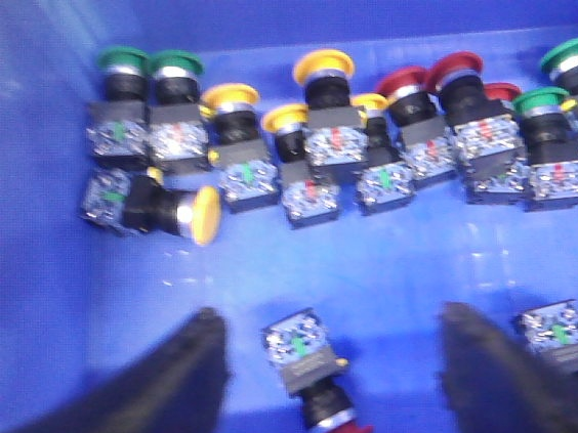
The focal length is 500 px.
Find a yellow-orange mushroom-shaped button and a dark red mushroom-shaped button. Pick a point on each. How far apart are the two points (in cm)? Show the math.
Yellow-orange mushroom-shaped button: pixel (318, 60), depth ≈ 31.5 cm
Dark red mushroom-shaped button: pixel (463, 60), depth ≈ 32.7 cm
Offset in the image plane ≈ 9.4 cm
Depth offset = 32.7 - 31.5 = 1.2 cm
Total distance = √(offset in the image plane² + depth offset²) = √(9.4² + 1.2²) = 9.5 cm
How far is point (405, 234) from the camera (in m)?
0.341
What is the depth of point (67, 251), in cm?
28.8
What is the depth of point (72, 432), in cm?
6.5
